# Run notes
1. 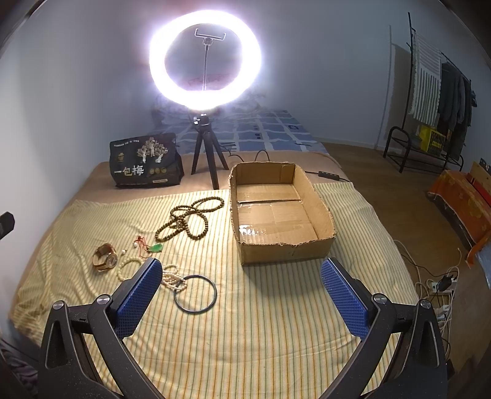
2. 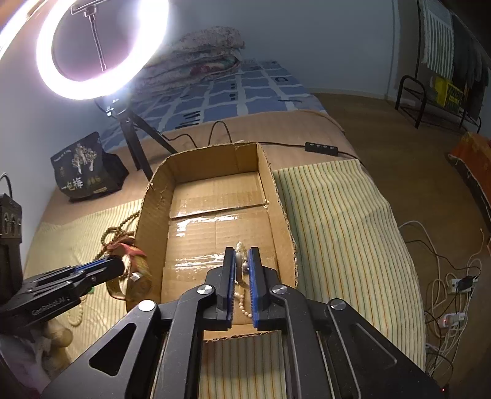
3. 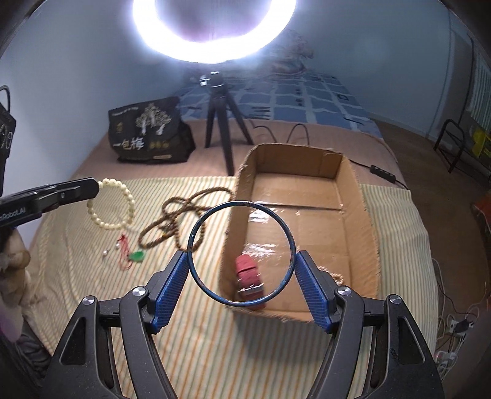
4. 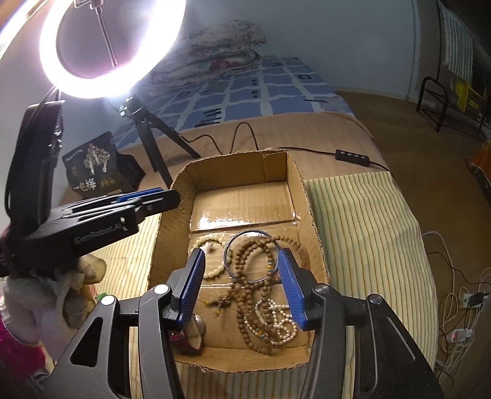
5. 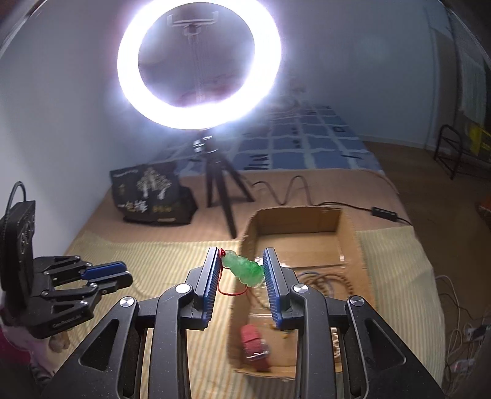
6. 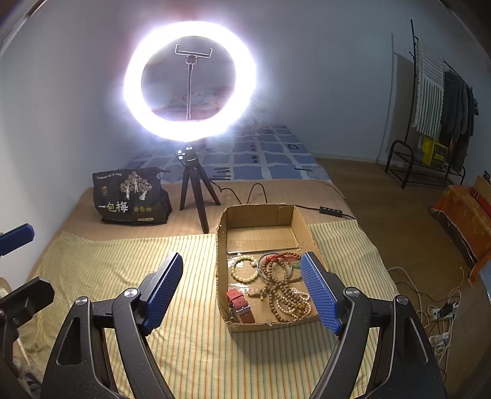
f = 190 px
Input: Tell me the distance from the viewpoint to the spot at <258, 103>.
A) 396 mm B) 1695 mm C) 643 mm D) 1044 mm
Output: D
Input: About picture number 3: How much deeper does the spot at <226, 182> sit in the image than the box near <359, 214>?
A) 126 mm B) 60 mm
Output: A
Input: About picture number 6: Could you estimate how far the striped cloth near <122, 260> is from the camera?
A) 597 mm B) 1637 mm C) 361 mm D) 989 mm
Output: C
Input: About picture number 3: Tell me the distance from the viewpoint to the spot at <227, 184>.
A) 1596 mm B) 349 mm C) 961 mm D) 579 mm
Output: B
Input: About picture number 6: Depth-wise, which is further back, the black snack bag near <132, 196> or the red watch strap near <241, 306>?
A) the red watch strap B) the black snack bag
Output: B
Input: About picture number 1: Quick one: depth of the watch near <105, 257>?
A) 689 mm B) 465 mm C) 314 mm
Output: C
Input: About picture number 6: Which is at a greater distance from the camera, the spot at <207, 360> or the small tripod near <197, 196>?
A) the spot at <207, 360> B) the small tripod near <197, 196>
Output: B
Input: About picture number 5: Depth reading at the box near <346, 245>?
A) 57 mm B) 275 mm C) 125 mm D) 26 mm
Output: B
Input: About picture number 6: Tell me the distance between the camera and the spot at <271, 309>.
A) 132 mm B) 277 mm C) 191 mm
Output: B
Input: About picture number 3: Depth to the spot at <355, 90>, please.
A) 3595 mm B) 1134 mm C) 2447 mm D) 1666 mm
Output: B
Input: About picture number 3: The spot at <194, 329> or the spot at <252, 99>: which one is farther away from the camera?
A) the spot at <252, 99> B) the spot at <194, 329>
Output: A
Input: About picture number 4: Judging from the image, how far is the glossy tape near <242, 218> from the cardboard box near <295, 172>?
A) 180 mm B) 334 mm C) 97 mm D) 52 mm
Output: C
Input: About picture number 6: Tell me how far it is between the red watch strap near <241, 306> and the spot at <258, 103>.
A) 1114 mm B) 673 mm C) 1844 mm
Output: A
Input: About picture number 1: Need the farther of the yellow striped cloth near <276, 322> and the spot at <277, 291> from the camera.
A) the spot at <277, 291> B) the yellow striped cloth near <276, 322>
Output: A
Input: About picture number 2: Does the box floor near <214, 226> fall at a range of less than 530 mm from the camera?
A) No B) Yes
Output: B
